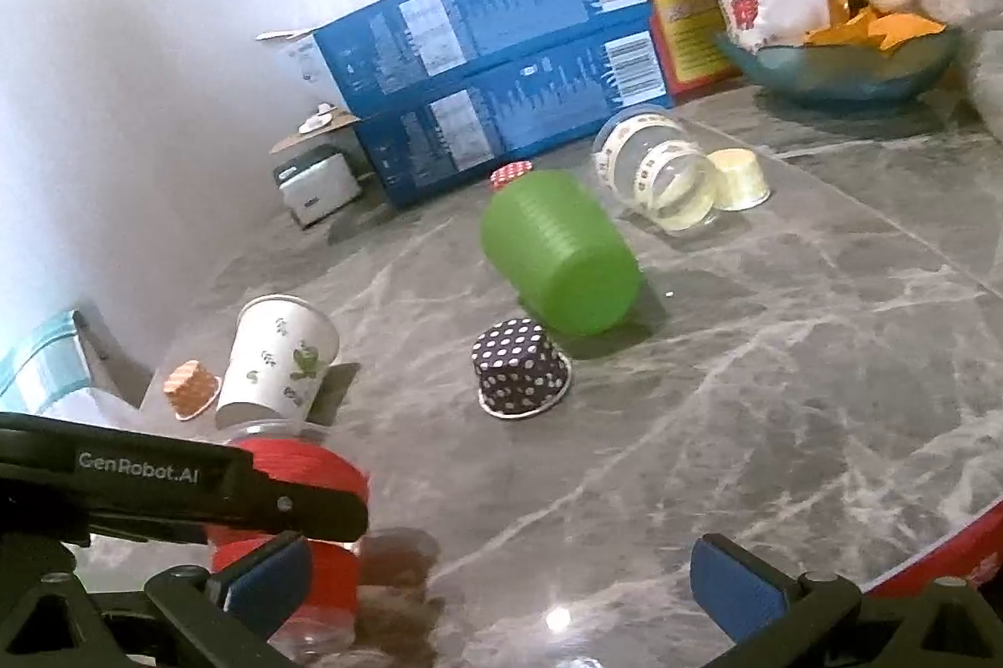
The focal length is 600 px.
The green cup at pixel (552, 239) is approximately 2.4 inches in width.
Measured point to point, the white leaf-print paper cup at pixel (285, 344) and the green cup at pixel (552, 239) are 6.5 inches apart.
